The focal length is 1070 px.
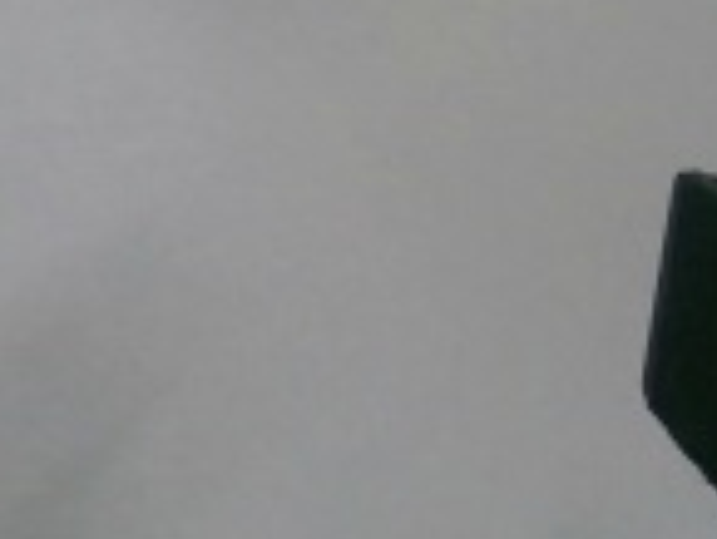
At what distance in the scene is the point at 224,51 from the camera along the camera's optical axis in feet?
0.74

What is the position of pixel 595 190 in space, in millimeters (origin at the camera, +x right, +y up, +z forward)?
(52, 18, 255)

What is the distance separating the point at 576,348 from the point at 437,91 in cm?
6.7

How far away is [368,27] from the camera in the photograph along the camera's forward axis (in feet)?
0.83

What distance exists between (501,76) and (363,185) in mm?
61

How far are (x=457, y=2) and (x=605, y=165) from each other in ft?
0.18

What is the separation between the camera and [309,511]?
0.17 m

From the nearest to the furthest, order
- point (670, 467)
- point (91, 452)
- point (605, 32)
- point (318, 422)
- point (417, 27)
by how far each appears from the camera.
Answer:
point (91, 452) < point (318, 422) < point (670, 467) < point (417, 27) < point (605, 32)

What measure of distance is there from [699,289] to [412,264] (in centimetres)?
11.6

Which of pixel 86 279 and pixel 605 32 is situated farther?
pixel 605 32

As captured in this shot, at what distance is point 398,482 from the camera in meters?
0.19

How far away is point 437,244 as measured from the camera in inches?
8.76

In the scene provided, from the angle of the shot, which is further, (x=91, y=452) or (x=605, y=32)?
(x=605, y=32)

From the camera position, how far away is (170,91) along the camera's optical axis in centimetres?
21.2

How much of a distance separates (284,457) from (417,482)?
0.080 ft

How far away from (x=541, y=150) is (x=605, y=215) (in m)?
0.02

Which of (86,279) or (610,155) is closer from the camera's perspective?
(86,279)

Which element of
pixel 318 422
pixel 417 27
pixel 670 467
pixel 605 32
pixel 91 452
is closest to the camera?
pixel 91 452

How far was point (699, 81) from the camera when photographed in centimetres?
30.0

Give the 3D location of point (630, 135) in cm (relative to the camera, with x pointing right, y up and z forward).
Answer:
(6.4, 3.3, 27.3)

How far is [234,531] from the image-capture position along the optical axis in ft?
0.55

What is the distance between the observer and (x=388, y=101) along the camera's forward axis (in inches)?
9.47

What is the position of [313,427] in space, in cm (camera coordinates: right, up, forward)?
(-0.8, -2.7, 18.5)
